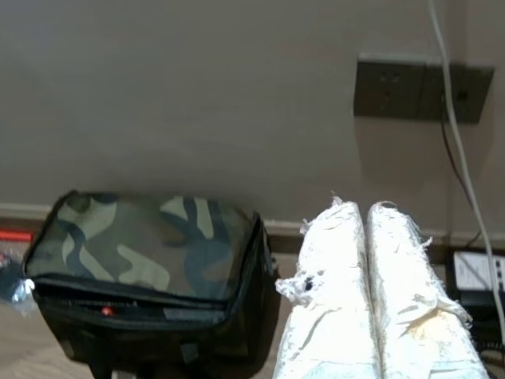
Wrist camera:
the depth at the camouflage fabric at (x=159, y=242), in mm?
Approximately 765 millimetres.
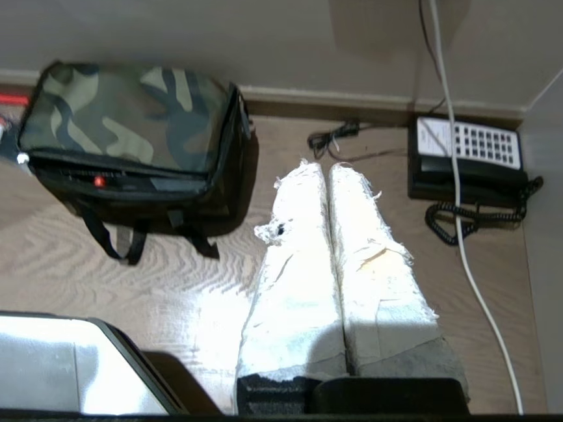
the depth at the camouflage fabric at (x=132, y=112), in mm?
Approximately 661 millimetres.
